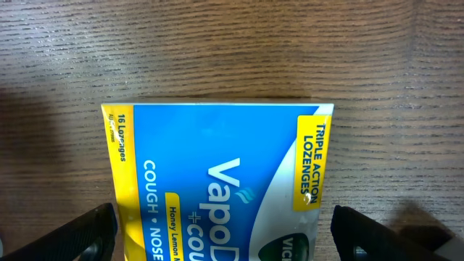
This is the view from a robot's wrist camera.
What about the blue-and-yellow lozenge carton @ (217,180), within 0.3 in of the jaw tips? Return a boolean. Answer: False
